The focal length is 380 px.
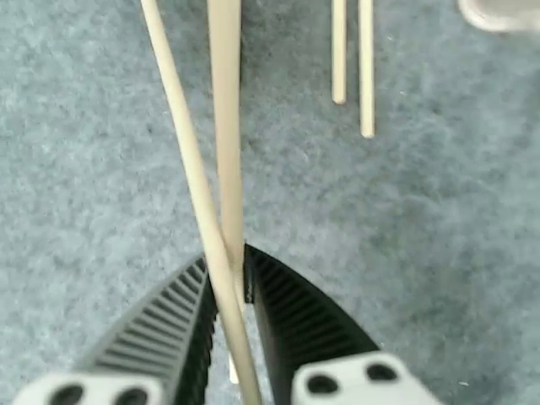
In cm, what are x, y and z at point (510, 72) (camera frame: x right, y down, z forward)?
(10.9, -5.9, 17.3)

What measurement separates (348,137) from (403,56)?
1.72 inches

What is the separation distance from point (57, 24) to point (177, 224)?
0.368ft

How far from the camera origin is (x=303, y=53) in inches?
6.99

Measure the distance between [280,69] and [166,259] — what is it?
0.119m

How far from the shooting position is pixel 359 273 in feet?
0.682

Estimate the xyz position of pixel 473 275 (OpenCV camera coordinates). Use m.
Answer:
(0.109, 0.039, 0.203)

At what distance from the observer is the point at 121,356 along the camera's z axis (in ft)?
0.268

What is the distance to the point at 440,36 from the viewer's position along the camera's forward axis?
17.1 centimetres

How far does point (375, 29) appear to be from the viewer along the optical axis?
0.565 feet

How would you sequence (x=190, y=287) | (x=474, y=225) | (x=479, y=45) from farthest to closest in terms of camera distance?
1. (x=474, y=225)
2. (x=479, y=45)
3. (x=190, y=287)

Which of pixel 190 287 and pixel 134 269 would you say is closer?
pixel 190 287

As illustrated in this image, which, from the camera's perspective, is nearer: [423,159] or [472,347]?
[423,159]

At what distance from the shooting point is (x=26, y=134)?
200mm

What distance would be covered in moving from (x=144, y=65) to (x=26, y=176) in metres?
0.091

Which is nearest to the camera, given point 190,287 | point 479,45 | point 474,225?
point 190,287

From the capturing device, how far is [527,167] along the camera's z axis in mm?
185

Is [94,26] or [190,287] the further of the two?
[94,26]

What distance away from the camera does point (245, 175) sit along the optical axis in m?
0.197

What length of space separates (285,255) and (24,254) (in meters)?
0.150

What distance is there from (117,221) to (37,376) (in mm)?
128

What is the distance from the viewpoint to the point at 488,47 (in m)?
0.171

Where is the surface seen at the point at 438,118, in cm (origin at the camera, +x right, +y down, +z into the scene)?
(8.0, -4.0, 18.2)
